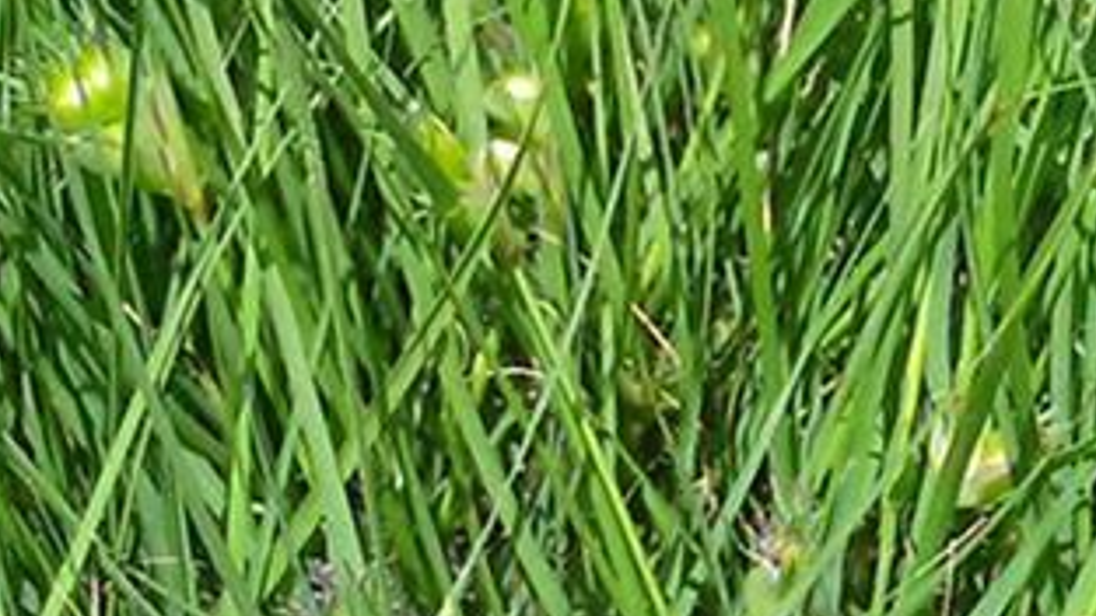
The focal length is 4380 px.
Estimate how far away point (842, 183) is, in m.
0.374
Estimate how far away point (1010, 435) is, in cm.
35.1
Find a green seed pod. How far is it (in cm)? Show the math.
Pixel: (106, 127)
Opposite edges: (64, 68), (204, 201)
Apparent size = √((204 − 64)² + (201 − 68)²) = 193 px
Real size ≈ 1.5 cm
Depth = focal length × real size / apparent size = 4380 × 1.5 / 193 = 34.0 cm
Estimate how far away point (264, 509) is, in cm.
35.2
